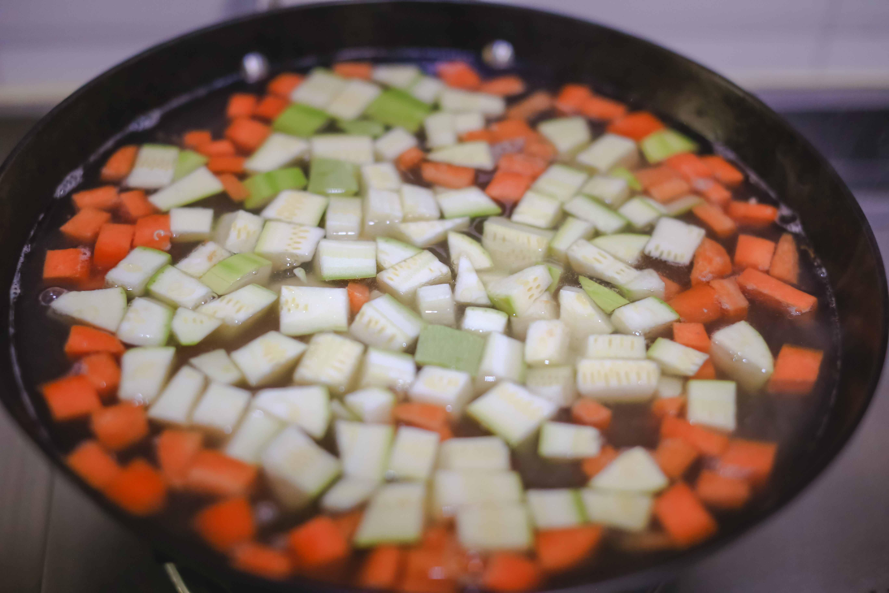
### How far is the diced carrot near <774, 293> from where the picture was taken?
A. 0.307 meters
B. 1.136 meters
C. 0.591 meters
A.

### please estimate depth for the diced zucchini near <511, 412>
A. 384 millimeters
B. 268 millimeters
B.

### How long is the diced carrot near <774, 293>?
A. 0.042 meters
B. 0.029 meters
B.

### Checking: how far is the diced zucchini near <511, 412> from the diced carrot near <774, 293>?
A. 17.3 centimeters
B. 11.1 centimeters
B.

